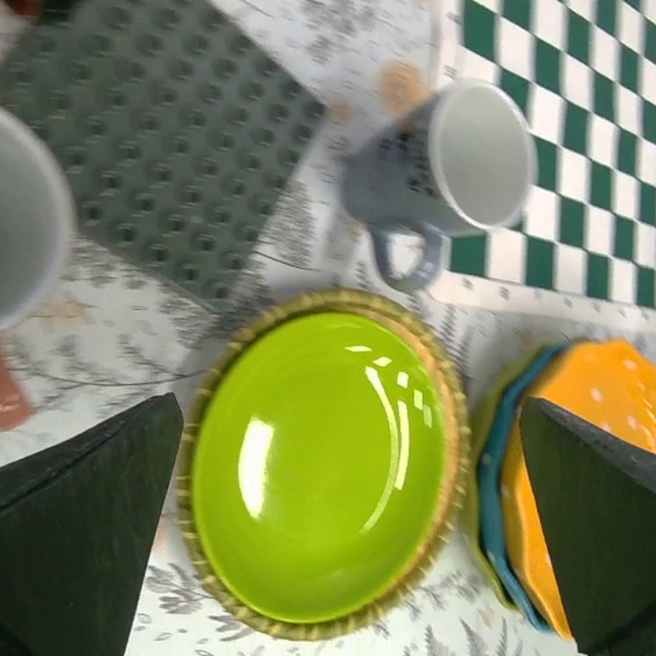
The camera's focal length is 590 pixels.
Question: If this photo were rotated 90 degrees clockwise, would the studded grey baseplate at pixel (171, 116) end up above or below the cup at pixel (438, 183)? Answer in JSON.
Answer: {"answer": "above"}

Question: Imagine arms parked at each side of the frame. Which arm, left or right, would need to stretch less to reach the cup at pixel (438, 183)? Answer in JSON.
Answer: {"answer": "right"}

Question: Should a rope on the orange dotted plate at pixel (606, 383) be pulled rightwards to centre it in the frame? Answer in JSON.
Answer: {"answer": "no"}

